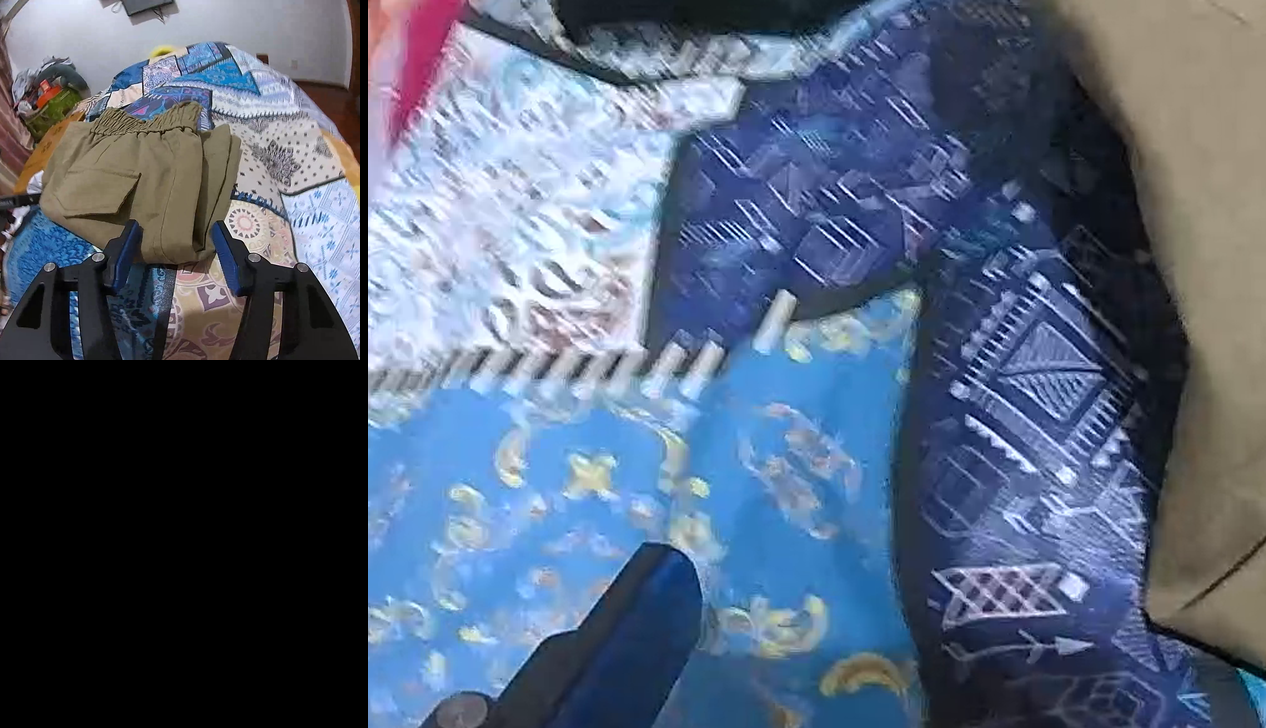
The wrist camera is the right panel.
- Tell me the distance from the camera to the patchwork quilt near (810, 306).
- approx. 0.173 metres
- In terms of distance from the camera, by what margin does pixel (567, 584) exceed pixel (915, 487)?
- approx. 0.051 metres
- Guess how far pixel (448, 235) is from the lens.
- approx. 0.237 metres
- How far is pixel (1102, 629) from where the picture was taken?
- approx. 0.093 metres
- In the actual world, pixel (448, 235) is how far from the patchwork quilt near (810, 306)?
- approx. 0.144 metres
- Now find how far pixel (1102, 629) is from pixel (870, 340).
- approx. 0.081 metres
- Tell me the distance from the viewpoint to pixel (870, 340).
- approx. 0.158 metres
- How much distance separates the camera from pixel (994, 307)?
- approx. 0.128 metres
